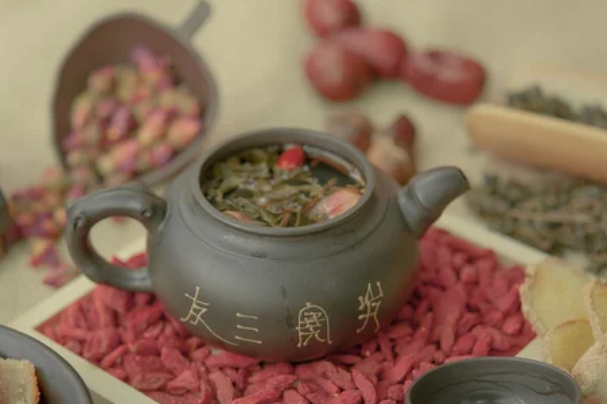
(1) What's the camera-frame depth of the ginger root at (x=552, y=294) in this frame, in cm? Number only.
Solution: 53.7
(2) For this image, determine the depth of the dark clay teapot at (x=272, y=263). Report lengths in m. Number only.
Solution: 0.491
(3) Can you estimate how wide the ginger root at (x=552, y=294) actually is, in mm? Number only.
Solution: 27
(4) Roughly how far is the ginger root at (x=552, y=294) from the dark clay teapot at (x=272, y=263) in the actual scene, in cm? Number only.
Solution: 11.6
